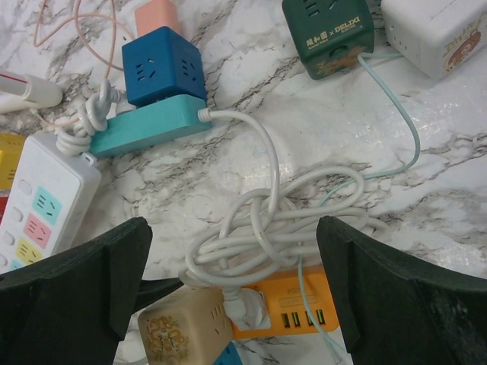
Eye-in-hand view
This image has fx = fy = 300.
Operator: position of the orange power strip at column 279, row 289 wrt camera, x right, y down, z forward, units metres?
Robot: [0.030, 0.093, 0.265]
